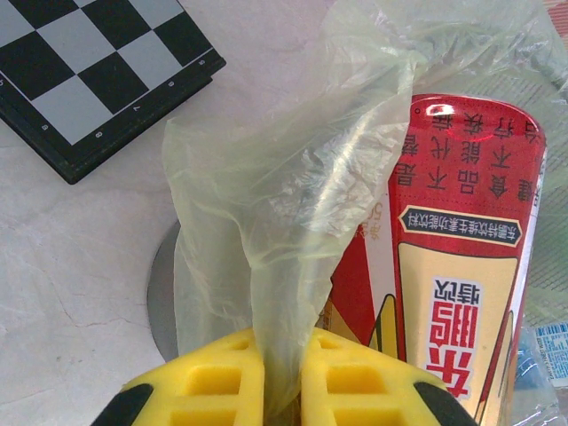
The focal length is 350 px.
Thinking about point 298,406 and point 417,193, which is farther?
point 417,193

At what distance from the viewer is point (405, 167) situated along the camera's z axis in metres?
0.100

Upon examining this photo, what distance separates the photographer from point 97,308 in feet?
0.993

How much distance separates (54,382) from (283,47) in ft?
1.379

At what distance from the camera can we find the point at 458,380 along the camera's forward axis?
0.321 ft

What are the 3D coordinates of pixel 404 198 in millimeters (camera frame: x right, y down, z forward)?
(36, -5, 100)

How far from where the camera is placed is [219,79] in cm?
38.2

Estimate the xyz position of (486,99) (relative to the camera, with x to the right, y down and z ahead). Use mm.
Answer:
(61, -34, 102)

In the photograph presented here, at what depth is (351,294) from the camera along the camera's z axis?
104 millimetres

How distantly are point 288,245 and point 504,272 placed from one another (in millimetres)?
68

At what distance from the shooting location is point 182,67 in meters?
0.319

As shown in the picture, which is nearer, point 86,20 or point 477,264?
point 477,264

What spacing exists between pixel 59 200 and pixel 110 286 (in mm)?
86

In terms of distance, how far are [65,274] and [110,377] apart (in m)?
0.098

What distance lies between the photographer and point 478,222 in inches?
3.93

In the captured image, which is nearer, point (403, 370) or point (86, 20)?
point (403, 370)

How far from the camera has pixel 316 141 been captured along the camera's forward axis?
0.283 ft
